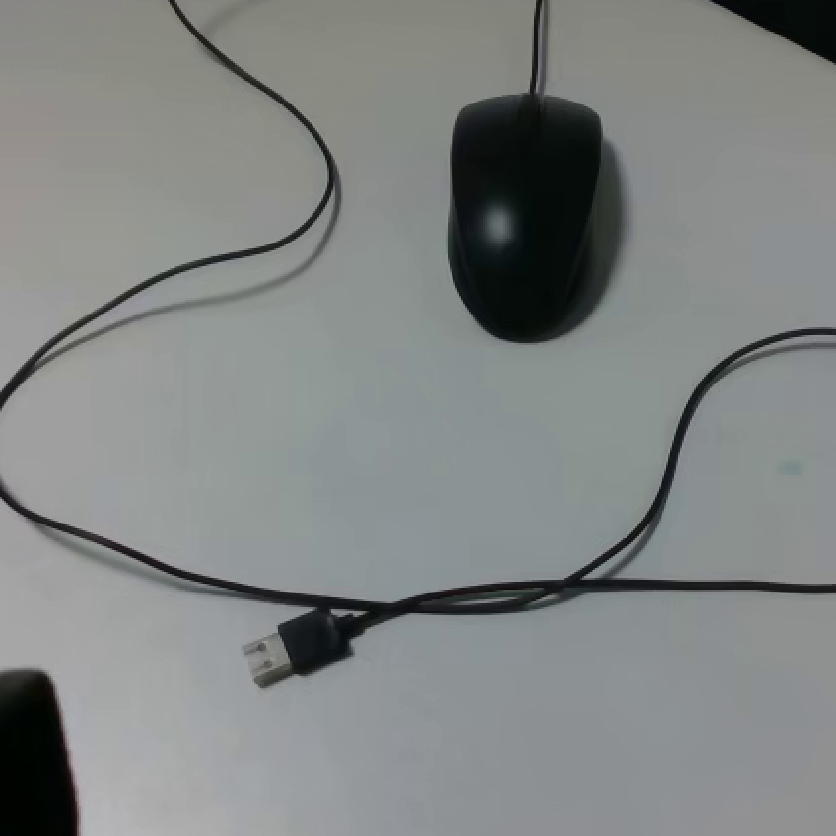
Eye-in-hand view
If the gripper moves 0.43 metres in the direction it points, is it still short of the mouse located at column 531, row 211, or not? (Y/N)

N

